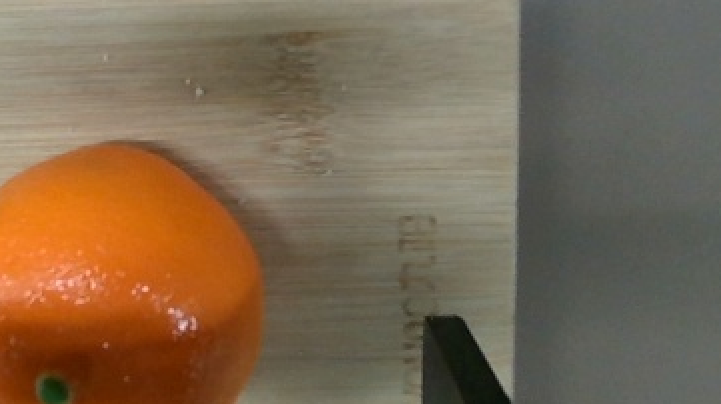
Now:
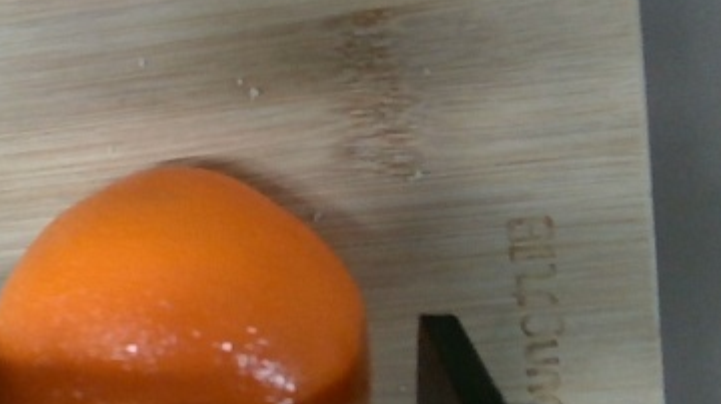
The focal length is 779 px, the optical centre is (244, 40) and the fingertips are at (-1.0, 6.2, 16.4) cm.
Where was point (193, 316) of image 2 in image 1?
[122, 260]
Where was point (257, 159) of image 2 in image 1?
[194, 148]
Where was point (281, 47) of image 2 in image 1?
[226, 55]
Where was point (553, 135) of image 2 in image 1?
[442, 149]
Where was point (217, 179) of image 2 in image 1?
[154, 158]
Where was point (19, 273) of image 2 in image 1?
out of view
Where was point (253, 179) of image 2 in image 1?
[188, 165]
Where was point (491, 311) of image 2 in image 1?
[379, 292]
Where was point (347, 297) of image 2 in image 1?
[246, 260]
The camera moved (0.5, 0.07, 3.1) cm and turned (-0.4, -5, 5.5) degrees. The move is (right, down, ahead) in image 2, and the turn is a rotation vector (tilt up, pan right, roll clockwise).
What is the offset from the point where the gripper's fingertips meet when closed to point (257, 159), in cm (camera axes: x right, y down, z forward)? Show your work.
Match in image 1: (194, 148)
Lens distortion: small
With the camera's turn undone = (194, 148) rotated by (0.4, 5, -5.5) degrees = (272, 143)
Parallax in y = 143 - 159 = -16 px
Pixels from centre = 143 - 40 = 103 px
Depth = (focal length · move down - pixels from centre · move ahead) / parallax = (779 · 0.07 - 103 · 3.1) / (-16) = (54.53 - 319.3) / (-16) = -264.77 / (-16) = 16.5 cm
Right of the camera = (x - centre x) · depth / focal length = (257 - 244) · 16.5 / 779 = 0.3 cm
Down from the camera = (y - centre y) · depth / focal length = (159 - 40) · 16.5 / 779 = 2.5 cm
Offset = (right, down, depth) - fingertips = (0.3, 2.5, 16.5) - (-1.0, 6.2, 16.4) = (1.3, -3.7, 0.1) cm
Would the fingertips close on that exact spot? no
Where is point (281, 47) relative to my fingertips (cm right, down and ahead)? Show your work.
Match in image 1: (226, 55)
Lens distortion: small
With the camera's turn undone = (226, 55) rotated by (0.4, 5, -5.5) degrees = (295, 48)
Parallax in x = 295 - 281 = 14 px
Pixels from centre = 295 - 244 = 51 px
Depth = (focal length · move right - pixels from centre · move ahead) / parallax = (779 · 0.5 - 51 · 3.1) / 14 = (389.5 - 158.1) / 14 = 231.4 / 14 = 16.5 cm
Right of the camera = (x - centre x) · depth / focal length = (281 - 244) · 16.5 / 779 = 0.8 cm
Down from the camera = (y - centre y) · depth / focal length = (47 - 40) · 16.5 / 779 = 0.1 cm
Offset = (right, down, depth) - fingertips = (0.8, 0.1, 16.5) - (-1.0, 6.2, 16.4) = (1.8, -6.1, 0.1) cm
Would the fingertips close on that exact spot? no
